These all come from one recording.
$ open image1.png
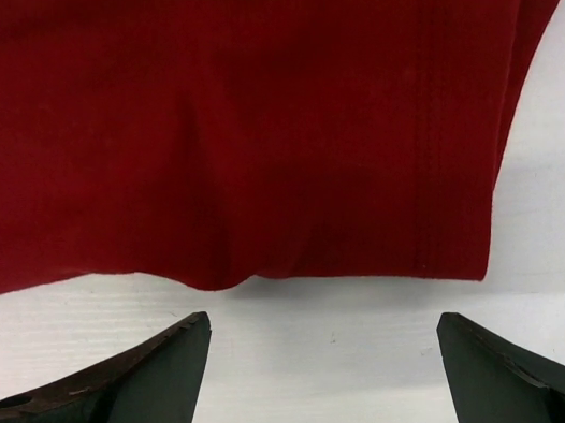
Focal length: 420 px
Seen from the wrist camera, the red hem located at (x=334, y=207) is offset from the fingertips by 0.6 centimetres to the right.
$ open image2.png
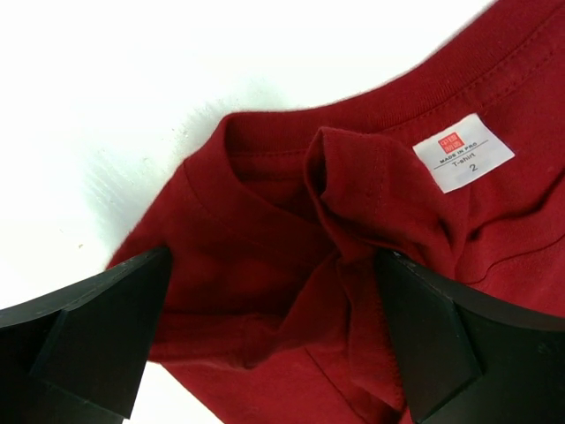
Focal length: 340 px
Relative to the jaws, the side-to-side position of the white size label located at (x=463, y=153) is 7.0 centimetres to the right.
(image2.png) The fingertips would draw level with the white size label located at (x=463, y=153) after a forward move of 1.0 centimetres.
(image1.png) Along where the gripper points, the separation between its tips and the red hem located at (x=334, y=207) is 1.8 centimetres.
